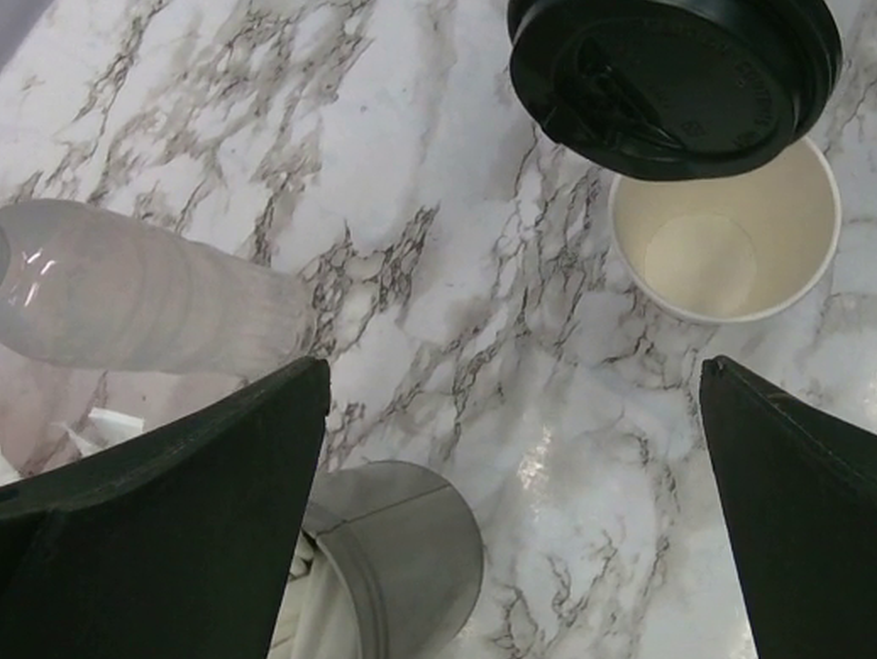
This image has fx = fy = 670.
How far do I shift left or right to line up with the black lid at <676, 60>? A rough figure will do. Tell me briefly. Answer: 0.04 metres to the right or so.
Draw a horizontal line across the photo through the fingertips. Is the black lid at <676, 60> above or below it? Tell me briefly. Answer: In the photo, the black lid at <676, 60> is above the fingertips.
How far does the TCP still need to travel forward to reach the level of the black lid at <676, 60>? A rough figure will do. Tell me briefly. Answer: 0.06 metres from the fingertips.
